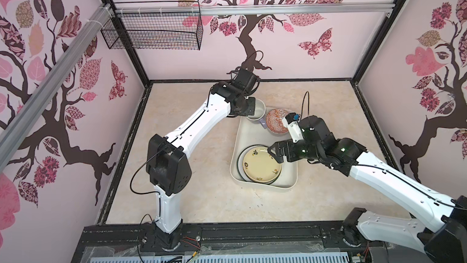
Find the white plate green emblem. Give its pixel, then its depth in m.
(240, 157), 0.917 m
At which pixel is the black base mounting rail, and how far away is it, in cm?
(137, 239), 75.8 cm
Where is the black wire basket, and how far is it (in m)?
(122, 31), 0.983 m
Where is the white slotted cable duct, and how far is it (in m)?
(335, 258), 0.723 m
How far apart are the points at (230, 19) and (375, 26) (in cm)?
68.8
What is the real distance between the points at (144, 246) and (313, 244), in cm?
56.5
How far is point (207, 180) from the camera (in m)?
0.89
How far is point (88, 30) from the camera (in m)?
0.77
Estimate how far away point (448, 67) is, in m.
0.72
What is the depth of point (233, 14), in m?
0.98
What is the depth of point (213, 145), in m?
0.98
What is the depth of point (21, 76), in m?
0.56
